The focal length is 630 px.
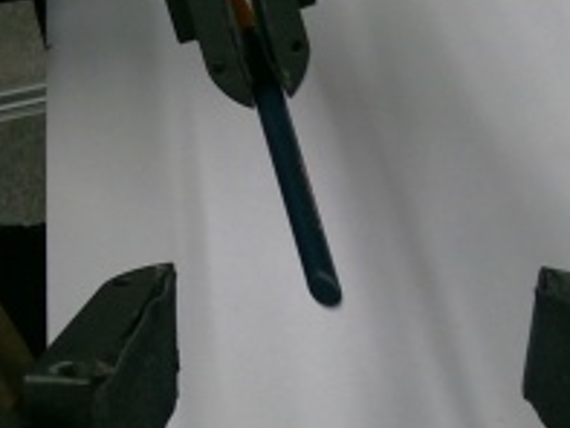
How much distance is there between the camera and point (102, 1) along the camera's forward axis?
35.0 centimetres

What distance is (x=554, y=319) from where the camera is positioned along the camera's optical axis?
0.088 meters

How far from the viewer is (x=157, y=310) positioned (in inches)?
3.36

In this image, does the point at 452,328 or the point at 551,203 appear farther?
the point at 551,203

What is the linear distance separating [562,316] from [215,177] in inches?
7.96

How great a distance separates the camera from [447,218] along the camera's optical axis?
249mm

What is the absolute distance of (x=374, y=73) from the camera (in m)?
0.299

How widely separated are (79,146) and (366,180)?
0.132 metres

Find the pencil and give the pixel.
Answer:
[299,203]

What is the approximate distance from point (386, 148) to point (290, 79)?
0.419ft

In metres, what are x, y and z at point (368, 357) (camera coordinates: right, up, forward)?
(0.030, -0.051, 0.219)

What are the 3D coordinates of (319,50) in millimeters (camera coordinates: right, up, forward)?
(17, 79, 312)

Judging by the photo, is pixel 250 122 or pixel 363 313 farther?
pixel 250 122

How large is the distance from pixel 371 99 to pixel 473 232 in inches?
3.23

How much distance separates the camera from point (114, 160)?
0.937 feet

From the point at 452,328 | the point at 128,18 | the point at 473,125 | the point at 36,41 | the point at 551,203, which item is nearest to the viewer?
the point at 452,328

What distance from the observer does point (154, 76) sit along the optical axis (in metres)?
0.313

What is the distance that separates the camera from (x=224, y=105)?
29.8 centimetres
